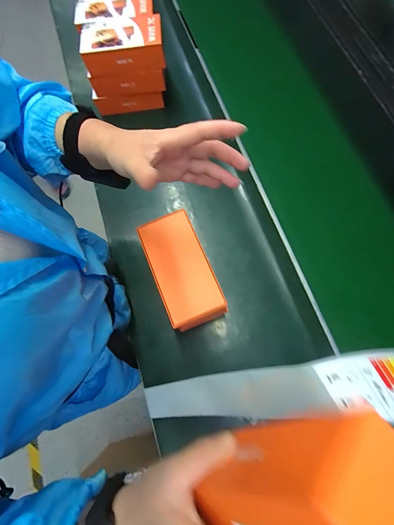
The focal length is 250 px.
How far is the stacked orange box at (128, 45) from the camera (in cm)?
59.4
